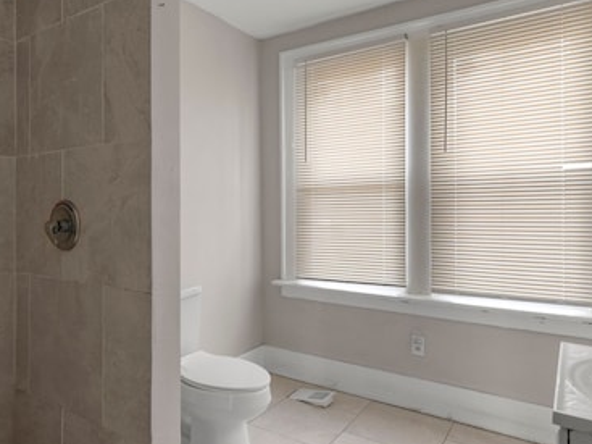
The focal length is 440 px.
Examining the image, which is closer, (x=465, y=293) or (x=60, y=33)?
(x=60, y=33)

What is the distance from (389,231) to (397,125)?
65 centimetres

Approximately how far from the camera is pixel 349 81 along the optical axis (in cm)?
289

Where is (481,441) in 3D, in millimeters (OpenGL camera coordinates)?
(900, -1090, -2333)

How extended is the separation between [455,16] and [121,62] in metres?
2.14

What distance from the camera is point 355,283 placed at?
2.93m

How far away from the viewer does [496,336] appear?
2466 mm

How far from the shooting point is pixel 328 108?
2956 millimetres

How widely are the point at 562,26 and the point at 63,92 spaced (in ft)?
7.75

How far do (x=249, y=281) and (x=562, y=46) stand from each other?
2176 mm

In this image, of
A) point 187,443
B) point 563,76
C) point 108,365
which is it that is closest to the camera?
point 108,365

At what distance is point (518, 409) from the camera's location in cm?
240

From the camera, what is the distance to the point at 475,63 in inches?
99.2

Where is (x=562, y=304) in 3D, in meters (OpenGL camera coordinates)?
(1.30, -0.41, -2.38)

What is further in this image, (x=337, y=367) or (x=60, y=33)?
(x=337, y=367)

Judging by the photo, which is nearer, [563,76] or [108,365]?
[108,365]

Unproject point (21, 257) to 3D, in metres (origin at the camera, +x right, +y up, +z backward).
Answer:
(-0.79, -0.10, -1.17)

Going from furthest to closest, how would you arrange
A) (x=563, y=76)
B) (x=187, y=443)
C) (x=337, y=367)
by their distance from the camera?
(x=337, y=367), (x=563, y=76), (x=187, y=443)

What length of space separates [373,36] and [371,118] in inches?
19.3

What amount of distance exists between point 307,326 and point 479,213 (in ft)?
4.18

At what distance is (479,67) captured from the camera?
2508mm

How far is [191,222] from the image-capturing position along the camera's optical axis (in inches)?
97.8

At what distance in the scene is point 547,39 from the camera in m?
2.37
